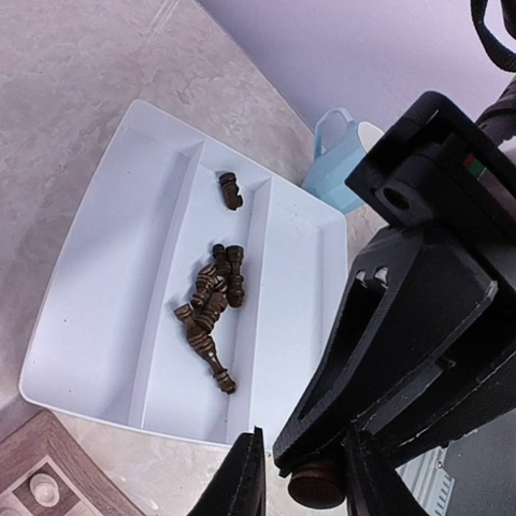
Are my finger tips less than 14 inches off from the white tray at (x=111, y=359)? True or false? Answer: True.
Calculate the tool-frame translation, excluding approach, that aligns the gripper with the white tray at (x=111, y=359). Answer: Left by 5.3 inches, down by 3.2 inches.
